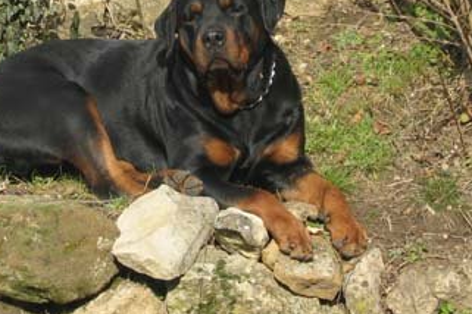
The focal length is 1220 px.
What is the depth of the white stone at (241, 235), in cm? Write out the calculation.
Opposite edges: (214, 222), (267, 242)
Real size ≈ 23.3 cm
Size in pixels = √((267 − 214)² + (242 − 222)²) = 57 px
Depth = focal length × real size / size in pixels = 1220 × 23.3 / 57 = 498.7 cm
